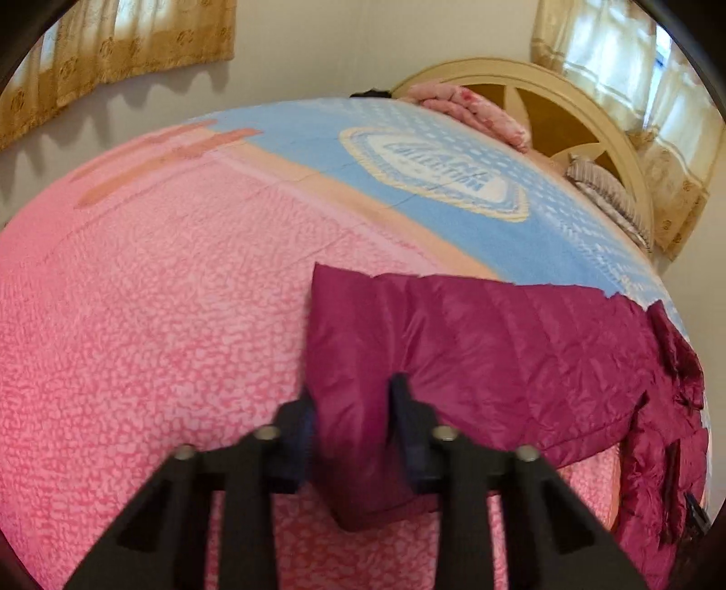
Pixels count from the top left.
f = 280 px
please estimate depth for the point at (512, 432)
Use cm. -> 11
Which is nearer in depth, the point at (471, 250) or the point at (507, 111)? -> point at (471, 250)
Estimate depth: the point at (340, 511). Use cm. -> 8
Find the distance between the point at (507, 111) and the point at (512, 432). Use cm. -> 172
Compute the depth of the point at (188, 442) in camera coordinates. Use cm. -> 9
